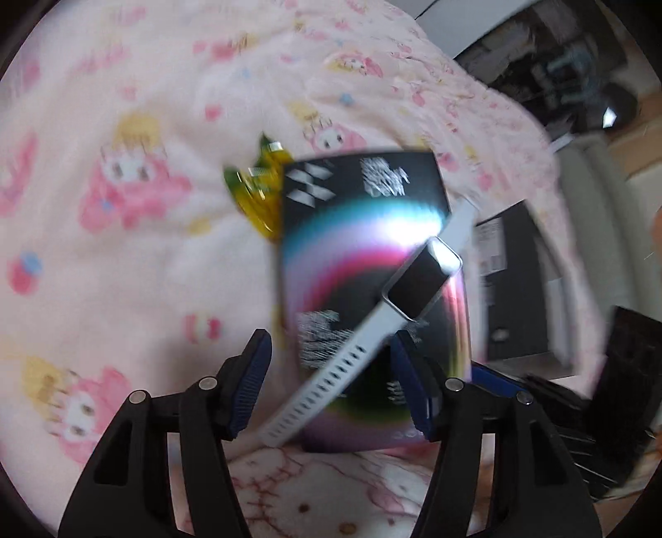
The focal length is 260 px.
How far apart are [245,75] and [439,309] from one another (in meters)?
0.261

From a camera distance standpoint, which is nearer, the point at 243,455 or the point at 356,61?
the point at 243,455

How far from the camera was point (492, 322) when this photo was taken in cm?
27.2

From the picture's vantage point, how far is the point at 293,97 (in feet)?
0.707

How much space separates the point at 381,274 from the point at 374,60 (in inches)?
15.65

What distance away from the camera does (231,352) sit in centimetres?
14.1

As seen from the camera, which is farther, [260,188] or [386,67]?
[386,67]

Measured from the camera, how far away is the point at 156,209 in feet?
0.434

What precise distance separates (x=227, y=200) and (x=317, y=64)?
0.791 feet

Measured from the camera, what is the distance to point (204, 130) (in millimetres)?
153

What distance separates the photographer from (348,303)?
0.129 meters

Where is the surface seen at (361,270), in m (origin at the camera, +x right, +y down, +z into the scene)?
(0.017, 0.000, 0.130)

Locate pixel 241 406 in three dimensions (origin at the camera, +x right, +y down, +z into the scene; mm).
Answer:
(-29, 45, 73)

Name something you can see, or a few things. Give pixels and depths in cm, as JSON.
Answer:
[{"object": "green-yellow packet", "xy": [257, 186], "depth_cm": 16.3}, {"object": "white strap", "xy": [365, 339], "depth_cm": 12.0}, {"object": "pink cartoon-print blanket", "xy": [123, 206], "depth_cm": 11.9}, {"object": "black box", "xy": [516, 282], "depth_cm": 26.0}]

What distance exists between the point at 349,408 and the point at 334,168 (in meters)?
0.134

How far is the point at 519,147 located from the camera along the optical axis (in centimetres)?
66.0

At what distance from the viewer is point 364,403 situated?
4.73 inches

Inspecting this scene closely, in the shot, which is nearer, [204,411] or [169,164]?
[204,411]
